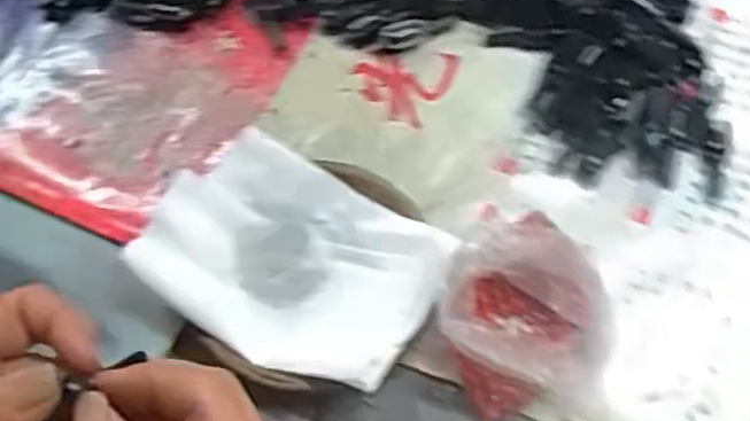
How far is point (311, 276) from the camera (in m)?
0.40
